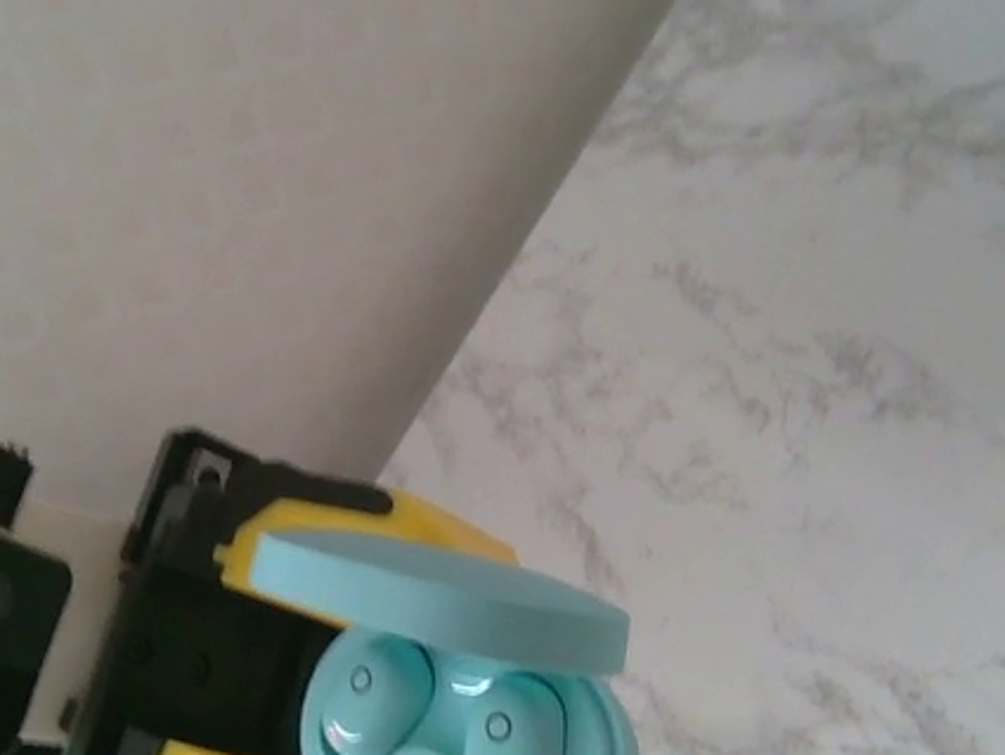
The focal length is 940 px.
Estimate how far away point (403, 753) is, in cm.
15.0
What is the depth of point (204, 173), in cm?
66.9
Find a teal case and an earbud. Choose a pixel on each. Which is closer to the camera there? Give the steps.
Teal case: pixel (485, 621), depth: about 11.6 cm
Earbud: pixel (374, 704), depth: about 14.9 cm
Comparison: 11.6 < 14.9
Closer: teal case
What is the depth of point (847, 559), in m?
0.46
